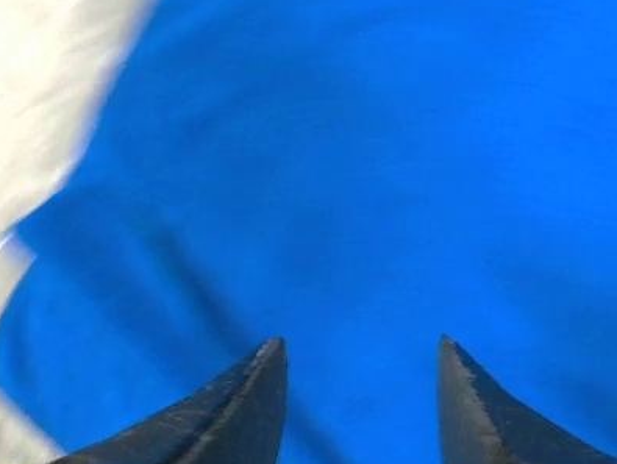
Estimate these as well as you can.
**Which is closer to the camera if you compare point (271,114) and point (514,269)?**
point (514,269)

**Nearer to camera: point (267,92), or point (52,236)?**
point (267,92)

**Answer this for the image: point (249,349) closer to the camera than point (566,11)? Reply YES or NO.**
NO

